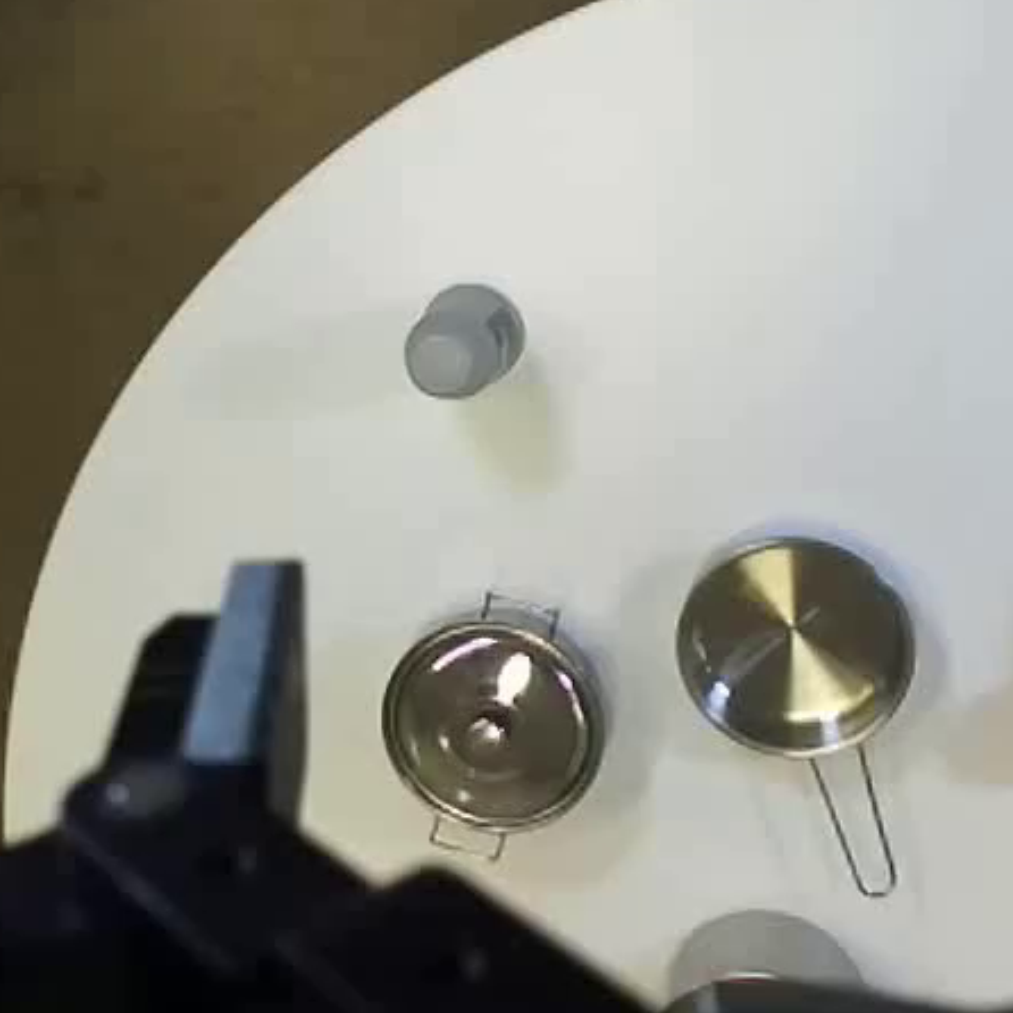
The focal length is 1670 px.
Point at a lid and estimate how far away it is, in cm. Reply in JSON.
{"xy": [494, 696], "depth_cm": 74.7}
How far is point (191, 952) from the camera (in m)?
0.102
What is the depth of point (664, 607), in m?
0.753
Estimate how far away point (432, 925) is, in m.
0.095
